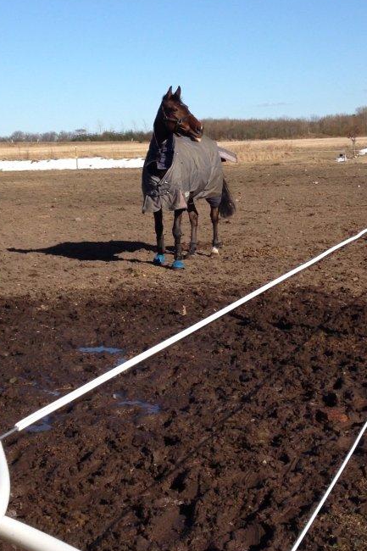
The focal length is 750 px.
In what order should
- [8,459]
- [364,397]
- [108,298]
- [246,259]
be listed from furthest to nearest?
[246,259] → [108,298] → [364,397] → [8,459]

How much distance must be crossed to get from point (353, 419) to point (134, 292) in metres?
4.22

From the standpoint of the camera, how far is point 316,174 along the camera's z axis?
2321 centimetres

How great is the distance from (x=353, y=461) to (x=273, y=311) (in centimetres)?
348

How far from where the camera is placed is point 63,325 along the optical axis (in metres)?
7.20

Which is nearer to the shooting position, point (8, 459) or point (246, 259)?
point (8, 459)

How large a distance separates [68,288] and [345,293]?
3133 millimetres

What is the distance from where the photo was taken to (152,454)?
4.24m

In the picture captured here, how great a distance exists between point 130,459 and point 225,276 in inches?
200

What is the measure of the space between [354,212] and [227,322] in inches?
309

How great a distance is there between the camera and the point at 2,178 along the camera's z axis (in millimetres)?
25423

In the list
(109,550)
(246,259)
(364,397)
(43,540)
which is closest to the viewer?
(43,540)

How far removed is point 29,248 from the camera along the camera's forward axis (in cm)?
1135

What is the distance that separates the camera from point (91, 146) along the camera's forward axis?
54.6m

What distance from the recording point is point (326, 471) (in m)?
3.96

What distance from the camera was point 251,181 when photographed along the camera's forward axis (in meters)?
21.5

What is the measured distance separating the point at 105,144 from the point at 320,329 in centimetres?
5277

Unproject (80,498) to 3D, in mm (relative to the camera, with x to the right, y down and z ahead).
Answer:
(-505, 1095, 3748)

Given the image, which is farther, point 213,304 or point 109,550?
point 213,304

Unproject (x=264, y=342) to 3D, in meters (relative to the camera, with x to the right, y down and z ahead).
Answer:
(0.69, 0.57, 6.49)

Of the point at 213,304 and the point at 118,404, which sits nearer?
the point at 118,404

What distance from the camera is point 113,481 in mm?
3935

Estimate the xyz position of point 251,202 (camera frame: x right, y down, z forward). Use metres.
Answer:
(1.49, -1.61, 16.48)
